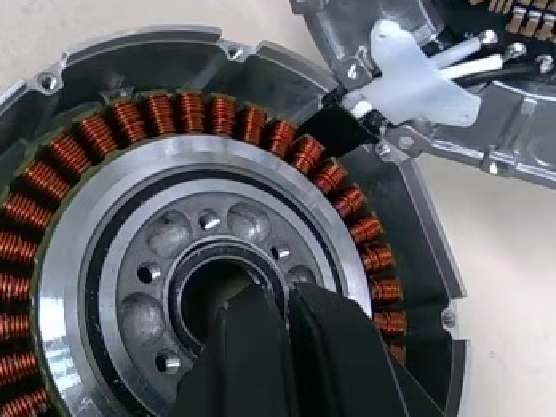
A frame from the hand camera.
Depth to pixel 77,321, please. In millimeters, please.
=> About 91 mm.
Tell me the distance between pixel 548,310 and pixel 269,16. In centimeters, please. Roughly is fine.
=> I'd say 11 cm.
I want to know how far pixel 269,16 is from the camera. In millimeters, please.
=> Somewhere near 155 mm.
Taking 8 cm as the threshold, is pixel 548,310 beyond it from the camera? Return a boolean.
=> true
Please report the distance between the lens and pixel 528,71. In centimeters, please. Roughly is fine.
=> The camera is 11 cm from pixel 528,71.
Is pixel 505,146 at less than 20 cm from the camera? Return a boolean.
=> true
